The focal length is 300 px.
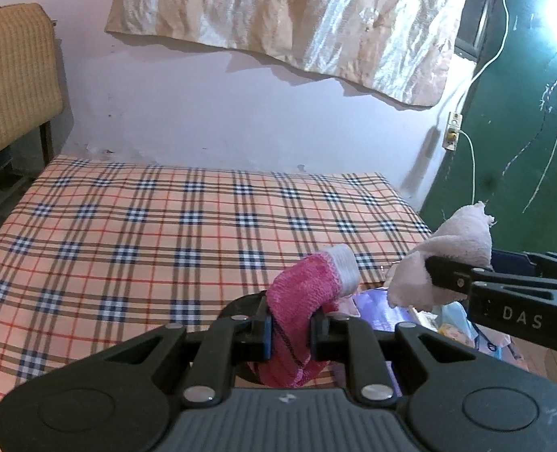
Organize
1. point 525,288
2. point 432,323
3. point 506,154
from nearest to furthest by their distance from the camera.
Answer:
1. point 525,288
2. point 432,323
3. point 506,154

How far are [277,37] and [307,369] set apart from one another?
3.379 feet

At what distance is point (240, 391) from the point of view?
0.060 metres

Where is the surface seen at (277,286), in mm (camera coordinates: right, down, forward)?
(-1, 27, 132)

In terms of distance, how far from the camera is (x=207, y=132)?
3.599 ft

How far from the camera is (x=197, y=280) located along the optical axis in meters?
0.407

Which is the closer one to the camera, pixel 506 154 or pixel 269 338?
pixel 269 338

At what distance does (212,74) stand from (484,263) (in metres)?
1.051

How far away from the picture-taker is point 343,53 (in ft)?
3.054

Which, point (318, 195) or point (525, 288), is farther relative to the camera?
point (318, 195)

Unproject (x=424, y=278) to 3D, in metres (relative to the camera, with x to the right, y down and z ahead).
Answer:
(0.094, 0.033, 0.177)

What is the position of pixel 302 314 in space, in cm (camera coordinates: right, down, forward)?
(1.0, 3.7, 12.3)

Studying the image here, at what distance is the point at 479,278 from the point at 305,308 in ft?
0.309

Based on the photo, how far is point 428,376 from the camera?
0.060 meters

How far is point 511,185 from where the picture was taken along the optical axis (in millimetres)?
783

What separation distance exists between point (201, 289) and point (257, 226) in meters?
0.171

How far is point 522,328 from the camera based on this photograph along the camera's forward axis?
0.292 ft

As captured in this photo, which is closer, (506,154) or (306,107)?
(506,154)

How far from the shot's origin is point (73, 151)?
106.5 cm

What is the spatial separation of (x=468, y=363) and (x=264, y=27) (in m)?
1.062

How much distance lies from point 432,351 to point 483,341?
404 millimetres

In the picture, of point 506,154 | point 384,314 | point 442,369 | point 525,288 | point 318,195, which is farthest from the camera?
point 506,154

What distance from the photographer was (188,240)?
465 millimetres
